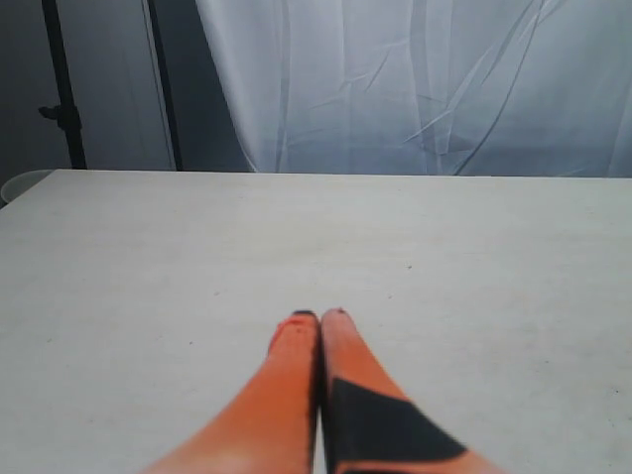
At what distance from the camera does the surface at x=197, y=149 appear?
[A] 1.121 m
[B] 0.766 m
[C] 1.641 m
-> [A]
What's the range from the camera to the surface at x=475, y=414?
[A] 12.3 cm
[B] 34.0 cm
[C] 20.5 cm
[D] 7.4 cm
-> [B]
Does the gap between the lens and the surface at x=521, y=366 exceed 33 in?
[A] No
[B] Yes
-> [A]
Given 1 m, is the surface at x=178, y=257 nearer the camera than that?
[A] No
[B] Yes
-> [B]
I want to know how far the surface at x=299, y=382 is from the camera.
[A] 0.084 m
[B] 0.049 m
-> [A]
